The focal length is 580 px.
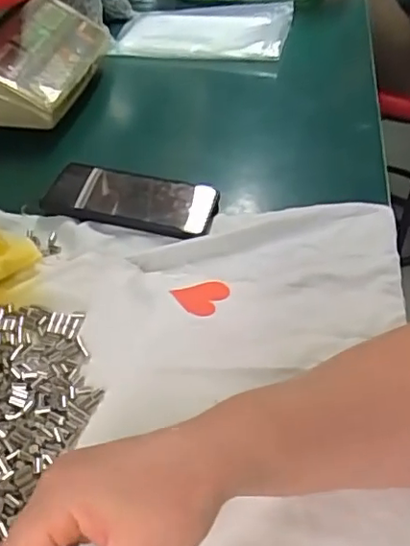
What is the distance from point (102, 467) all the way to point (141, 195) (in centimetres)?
37.8

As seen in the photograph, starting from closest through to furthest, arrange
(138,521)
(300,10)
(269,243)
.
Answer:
1. (138,521)
2. (269,243)
3. (300,10)

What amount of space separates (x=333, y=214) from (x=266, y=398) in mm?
313

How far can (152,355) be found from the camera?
42.1 centimetres

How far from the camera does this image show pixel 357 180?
1.974 feet

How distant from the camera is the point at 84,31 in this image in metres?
0.81

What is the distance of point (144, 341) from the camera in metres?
0.43

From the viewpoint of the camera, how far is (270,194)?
59.3 centimetres

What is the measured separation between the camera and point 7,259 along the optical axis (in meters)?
0.46

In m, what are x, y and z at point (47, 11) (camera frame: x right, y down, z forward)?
(-0.207, -0.334, 0.778)

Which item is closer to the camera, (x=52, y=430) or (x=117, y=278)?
(x=52, y=430)

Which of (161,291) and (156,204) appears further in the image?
(156,204)

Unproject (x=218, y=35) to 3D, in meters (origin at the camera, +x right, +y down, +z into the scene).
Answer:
(0.016, -0.344, 0.904)

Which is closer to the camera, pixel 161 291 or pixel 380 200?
pixel 161 291

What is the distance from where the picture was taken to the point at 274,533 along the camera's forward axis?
0.32 metres

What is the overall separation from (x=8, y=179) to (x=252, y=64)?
383 mm

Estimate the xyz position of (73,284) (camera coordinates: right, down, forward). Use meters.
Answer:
(-0.110, 0.010, 0.473)

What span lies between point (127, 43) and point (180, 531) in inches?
32.54

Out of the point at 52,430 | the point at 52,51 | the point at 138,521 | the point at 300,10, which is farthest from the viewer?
the point at 300,10

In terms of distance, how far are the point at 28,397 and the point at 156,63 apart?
638 millimetres

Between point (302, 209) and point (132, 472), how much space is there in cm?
38.1

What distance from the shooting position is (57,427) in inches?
14.25

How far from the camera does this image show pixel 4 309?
17.92 inches
